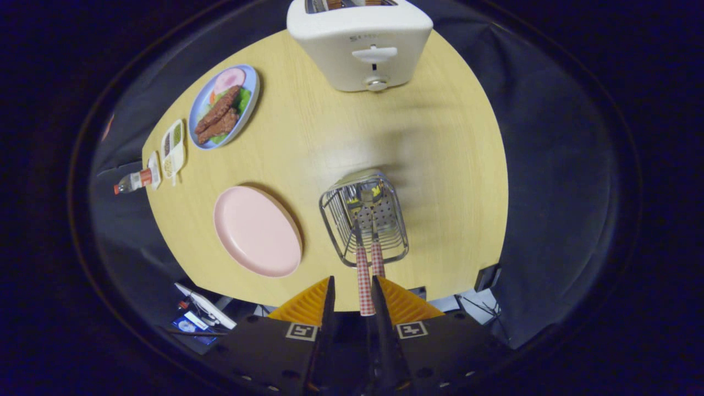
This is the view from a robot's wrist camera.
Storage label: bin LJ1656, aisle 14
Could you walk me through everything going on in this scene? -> A gripper with orange fingers reaches over a light wooden table toward a wire basket holding utensils with checkered handles. Around it are an empty pink plate, a blue plate of what looks like meat and greens, a small white divided dish, a bottle with a red label and a white toaster. Dark fabric surrounds the table.
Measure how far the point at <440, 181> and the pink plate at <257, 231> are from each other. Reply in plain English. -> Roughly 337 millimetres.
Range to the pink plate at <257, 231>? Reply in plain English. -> Roughly 296 millimetres from the viewpoint.
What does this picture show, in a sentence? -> A wide-angle view from a gripper shows a wooden table set with a white toaster, two plates, a small divided dish, a bottle and a wire basket of utensils.
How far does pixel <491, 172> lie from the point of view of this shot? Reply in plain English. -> Somewhere near 240 millimetres.
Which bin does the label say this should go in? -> Bin LJ1656
